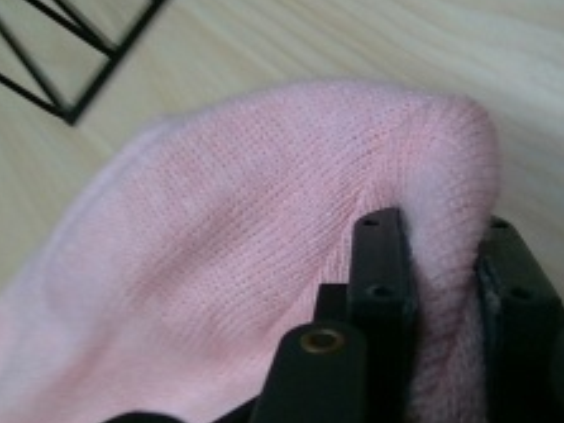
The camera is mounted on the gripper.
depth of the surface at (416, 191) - 0.098 m
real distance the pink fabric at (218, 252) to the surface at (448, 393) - 0.094 m
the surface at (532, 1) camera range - 0.141 m
